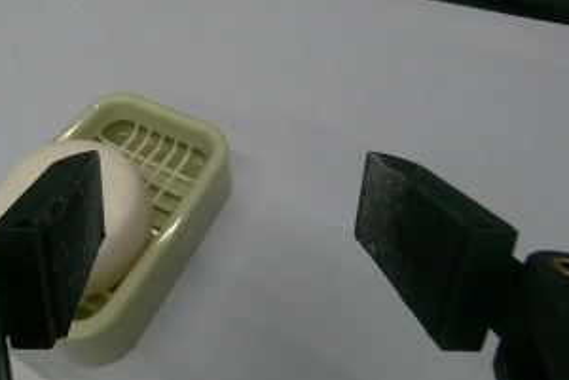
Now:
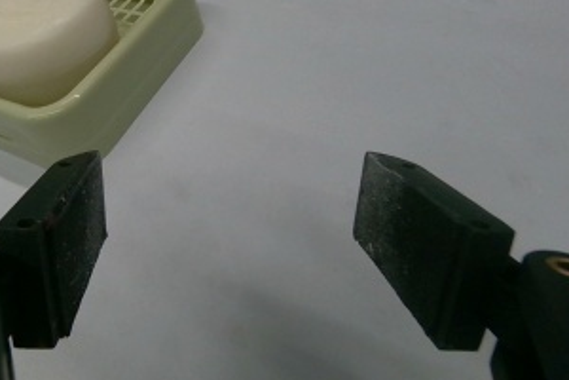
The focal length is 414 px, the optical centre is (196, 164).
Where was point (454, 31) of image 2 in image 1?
hidden
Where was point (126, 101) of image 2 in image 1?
[156, 290]
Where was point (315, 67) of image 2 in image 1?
[345, 256]
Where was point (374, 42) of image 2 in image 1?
hidden
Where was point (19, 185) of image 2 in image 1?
[39, 370]
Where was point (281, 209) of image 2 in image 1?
out of view
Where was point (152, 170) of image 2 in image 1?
[180, 371]
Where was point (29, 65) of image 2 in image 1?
hidden
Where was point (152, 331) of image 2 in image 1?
out of view
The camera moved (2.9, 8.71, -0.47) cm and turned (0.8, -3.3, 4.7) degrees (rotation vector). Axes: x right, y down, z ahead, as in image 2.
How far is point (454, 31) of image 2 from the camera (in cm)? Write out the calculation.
Match in image 1: hidden, so can't triangulate
Depth ≈ 19.7 cm
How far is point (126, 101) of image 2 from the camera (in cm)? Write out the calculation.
Match in image 1: (156, 290)
Lens distortion: small
Corrected for the turn = (156, 290) rotated by (-0.8, 3.3, -4.7) degrees = (191, 298)
Shift in y = 298 − 101 = 197 px
Pixels from centre = 298 − 164 = 134 px
Depth = (focal length × move down − pixels from centre × move ahead) ÷ shift = (414 × 8.71 − 134 × (-0.47)) ÷ 197 = (3605.94 − (-62.98)) ÷ 197 = 3668.92 ÷ 197 = 18.6 cm
